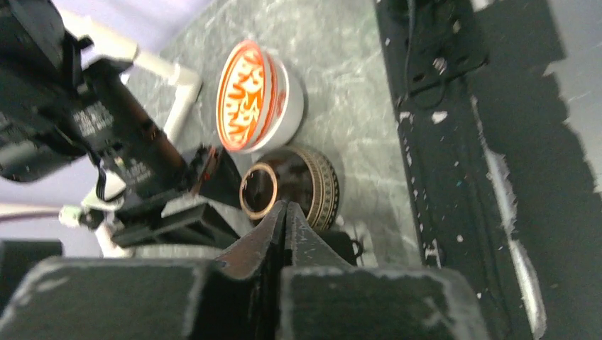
Depth ordering question: the spot at (298, 110) in front of the spot at (478, 23) relative to the camera? Return a boolean. False
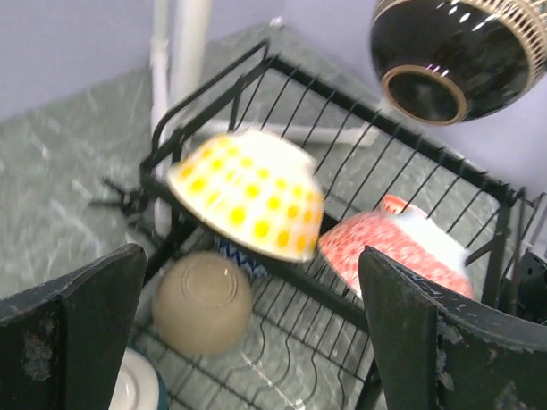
Depth ordering question: the spot at (144, 401) in front of the spot at (442, 362) relative to the camera? Return a boolean. False
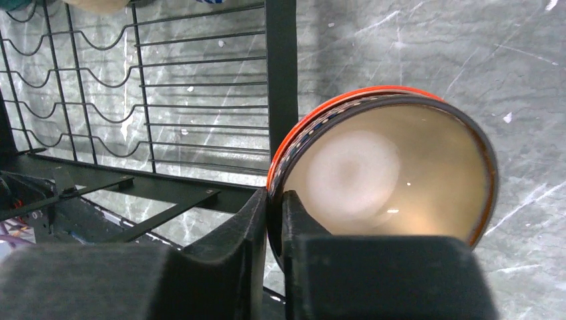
Depth ordering question: the spot at (166, 50) in front of the spot at (465, 20) relative to the camera? Return a boolean. False
